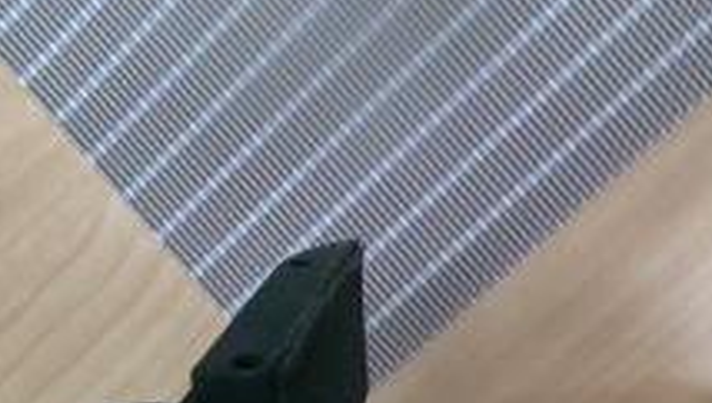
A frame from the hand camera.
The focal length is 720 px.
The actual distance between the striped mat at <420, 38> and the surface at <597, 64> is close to 4.1 centimeters.
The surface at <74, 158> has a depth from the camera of 19.7 centimeters.
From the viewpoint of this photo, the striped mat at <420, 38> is 17.1 centimeters away.
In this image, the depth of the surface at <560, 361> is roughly 16.5 centimeters.
